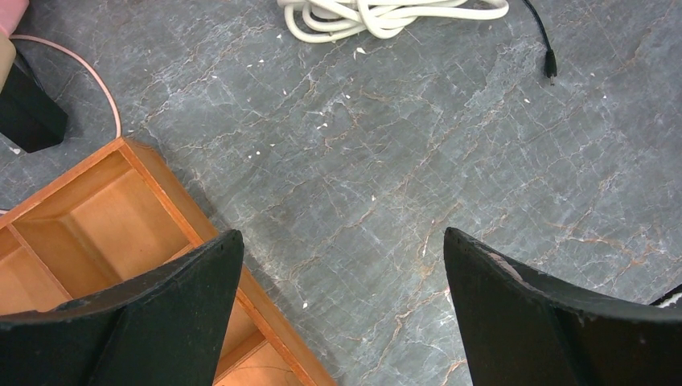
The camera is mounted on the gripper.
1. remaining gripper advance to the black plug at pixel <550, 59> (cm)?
About 21.7 cm, forward only.
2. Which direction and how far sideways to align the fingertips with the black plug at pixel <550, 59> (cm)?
I'd say 19.2 cm right.
